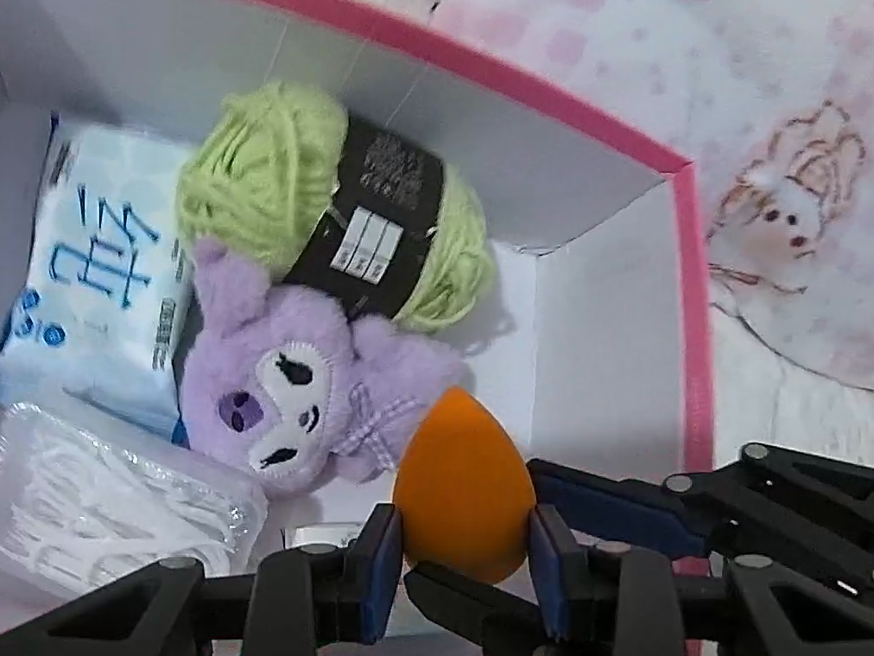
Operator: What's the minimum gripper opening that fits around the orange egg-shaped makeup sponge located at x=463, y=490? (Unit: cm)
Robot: Maybe 3.6 cm.
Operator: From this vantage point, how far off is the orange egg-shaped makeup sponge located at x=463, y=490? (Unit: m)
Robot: Estimated at 0.157 m.
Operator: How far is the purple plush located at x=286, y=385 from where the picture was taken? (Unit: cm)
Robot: I'd estimate 20.4 cm.
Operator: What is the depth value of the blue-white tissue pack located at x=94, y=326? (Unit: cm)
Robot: About 19.7 cm.
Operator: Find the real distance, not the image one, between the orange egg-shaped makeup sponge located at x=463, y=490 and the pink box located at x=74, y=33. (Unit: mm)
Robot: About 212 mm.
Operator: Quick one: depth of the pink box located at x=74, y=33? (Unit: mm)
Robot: I'd say 183 mm.
